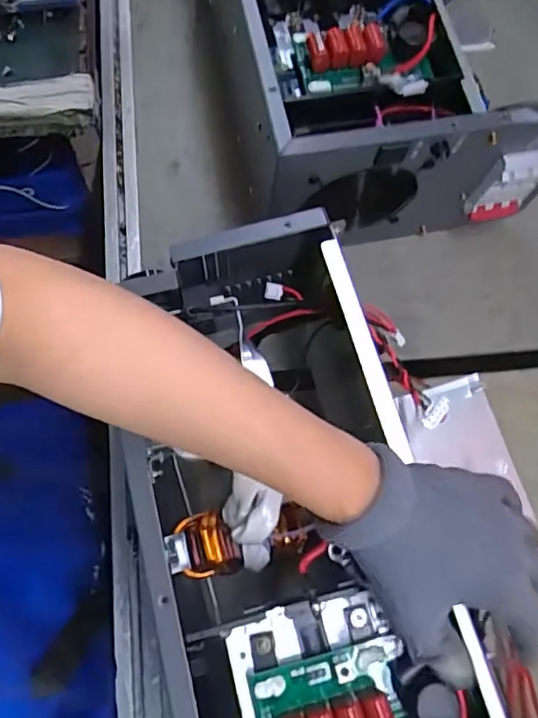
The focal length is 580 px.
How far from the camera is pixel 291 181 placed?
0.496 metres

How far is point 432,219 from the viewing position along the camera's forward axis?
24.70 inches

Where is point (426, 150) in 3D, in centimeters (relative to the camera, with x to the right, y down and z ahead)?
(13.4, -18.0, 49.0)

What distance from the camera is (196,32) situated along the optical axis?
70.9 centimetres

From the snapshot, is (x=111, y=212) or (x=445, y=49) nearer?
(x=445, y=49)

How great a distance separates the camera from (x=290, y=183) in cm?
49.7

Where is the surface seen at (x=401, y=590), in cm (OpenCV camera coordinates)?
(6.9, 12.1, 32.7)

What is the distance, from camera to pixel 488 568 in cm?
34.0

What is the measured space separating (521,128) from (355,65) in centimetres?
15.3

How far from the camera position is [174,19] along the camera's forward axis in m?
0.703

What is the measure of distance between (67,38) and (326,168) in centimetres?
42.2

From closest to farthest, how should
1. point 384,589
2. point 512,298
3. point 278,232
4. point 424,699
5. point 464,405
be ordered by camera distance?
point 384,589 < point 424,699 < point 278,232 < point 464,405 < point 512,298

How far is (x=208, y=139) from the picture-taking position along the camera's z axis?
2.132 ft

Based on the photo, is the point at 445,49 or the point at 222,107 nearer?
the point at 445,49

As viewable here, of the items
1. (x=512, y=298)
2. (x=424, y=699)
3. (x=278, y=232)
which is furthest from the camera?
(x=512, y=298)

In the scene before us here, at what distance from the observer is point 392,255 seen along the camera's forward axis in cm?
65.2

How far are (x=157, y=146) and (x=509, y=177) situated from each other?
39.5 centimetres

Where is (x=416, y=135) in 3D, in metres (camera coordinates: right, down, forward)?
(0.121, -0.185, 0.468)

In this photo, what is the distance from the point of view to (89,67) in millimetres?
663

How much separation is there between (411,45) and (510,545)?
418 mm

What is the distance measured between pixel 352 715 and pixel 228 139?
53.9 cm

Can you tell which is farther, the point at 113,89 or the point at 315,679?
the point at 113,89

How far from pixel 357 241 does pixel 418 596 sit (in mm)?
406
